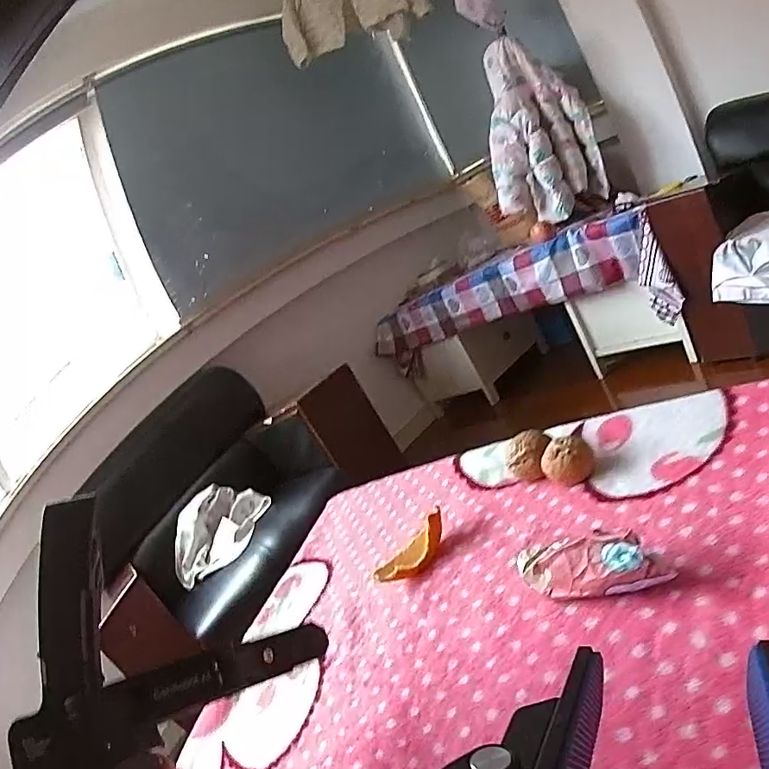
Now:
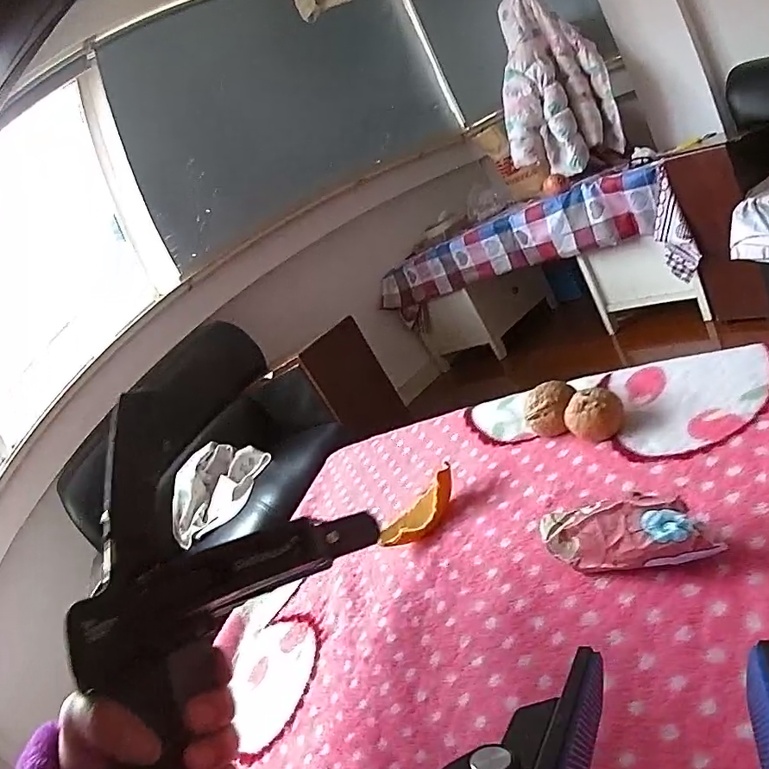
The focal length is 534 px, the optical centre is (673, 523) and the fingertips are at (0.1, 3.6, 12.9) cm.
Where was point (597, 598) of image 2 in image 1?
[567, 622]
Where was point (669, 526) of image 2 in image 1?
[624, 557]
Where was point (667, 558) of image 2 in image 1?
[624, 586]
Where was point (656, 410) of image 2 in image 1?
[623, 455]
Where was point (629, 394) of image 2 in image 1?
[599, 441]
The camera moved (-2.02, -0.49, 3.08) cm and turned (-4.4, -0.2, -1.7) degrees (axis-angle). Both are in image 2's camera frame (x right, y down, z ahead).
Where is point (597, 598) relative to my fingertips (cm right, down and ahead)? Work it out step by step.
In image 1: (567, 622)
Lens distortion: too large to triangulate
Estimated depth ≈ 23.7 cm
Right of the camera = (x - centre x) × depth / focal length = (597 - 673) × 23.7 / 534 = -3.4 cm
Down from the camera = (y - centre y) × depth / focal length = (598 - 523) × 23.7 / 534 = 3.3 cm
From the fingertips = (right, down, depth) - fingertips = (-3.4, 3.3, 23.7) - (0.1, 3.6, 12.9) = (-3.5, -0.3, 10.8) cm
If I closed now, would that point be between the fingertips? no
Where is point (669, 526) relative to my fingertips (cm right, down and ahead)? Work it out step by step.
In image 1: (624, 557)
Lens distortion: small
Without the rotation = (624, 557) rotated by (4.4, 0.2, 1.7) degrees = (626, 515)
Disparity in x = 626 - 669 = -43 px
Pixels from centre = 626 - 673 = -47 px
Depth = (focal length × move right - pixels from centre × move ahead) / disparity = (534 × (-2.02) - (-47) × 3.08) / (-43) = (-1078.68 - (-144.76)) / (-43) = -933.92 / (-43) = 21.7 cm
Right of the camera = (x - centre x) × depth / focal length = (669 - 673) × 21.7 / 534 = -0.2 cm
Down from the camera = (y - centre y) × depth / focal length = (526 - 523) × 21.7 / 534 = 0.1 cm
From the fingertips = (right, down, depth) - fingertips = (-0.2, 0.1, 21.7) - (0.1, 3.6, 12.9) = (-0.3, -3.5, 8.8) cm
If I closed now, would that point be between the fingertips? no
